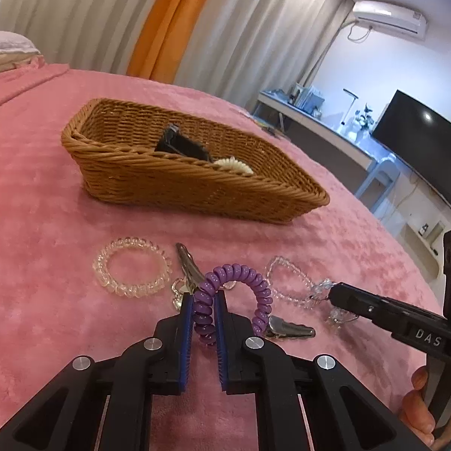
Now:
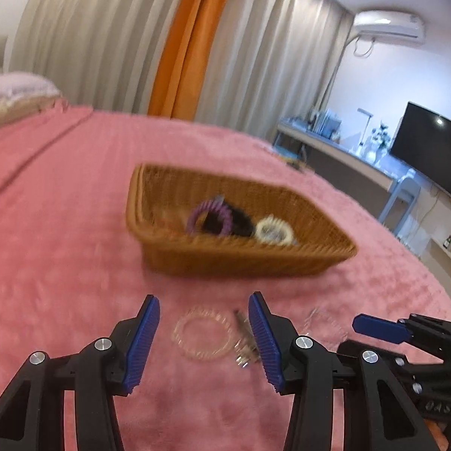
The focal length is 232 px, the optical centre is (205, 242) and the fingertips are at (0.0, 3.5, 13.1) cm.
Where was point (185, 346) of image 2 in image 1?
[109, 278]
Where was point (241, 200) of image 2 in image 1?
[204, 140]
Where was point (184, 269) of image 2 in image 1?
[124, 197]
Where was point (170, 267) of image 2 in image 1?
[108, 194]
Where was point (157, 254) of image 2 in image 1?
[90, 173]
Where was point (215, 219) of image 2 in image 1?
[167, 145]
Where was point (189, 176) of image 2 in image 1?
[148, 110]
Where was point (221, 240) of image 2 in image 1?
[165, 154]
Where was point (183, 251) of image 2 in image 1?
[116, 162]
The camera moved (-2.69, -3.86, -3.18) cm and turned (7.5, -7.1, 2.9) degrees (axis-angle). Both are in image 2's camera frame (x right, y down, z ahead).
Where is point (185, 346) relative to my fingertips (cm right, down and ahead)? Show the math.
In image 1: (109, 278)
Lens distortion: too large to triangulate
Depth ~ 17.2 cm
Right of the camera ~ -1.6 cm
Down from the camera ~ 8.3 cm
From the fingertips = (right, down, depth) - fingertips = (-1.6, 8.3, 17.2) - (0.0, 3.5, 13.1) = (-1.6, 4.8, 4.1) cm
Would closing now pinch that exact spot? no
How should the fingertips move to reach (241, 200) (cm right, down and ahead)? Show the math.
In image 1: (204, 140)
Lens distortion: too large to triangulate
Depth ~ 36.9 cm
Right of the camera ~ 5.9 cm
Down from the camera ~ -6.8 cm
From the fingertips = (right, down, depth) - fingertips = (5.9, -6.8, 36.9) - (0.0, 3.5, 13.1) = (5.9, -10.3, 23.8) cm
Would closing now pinch that exact spot? no
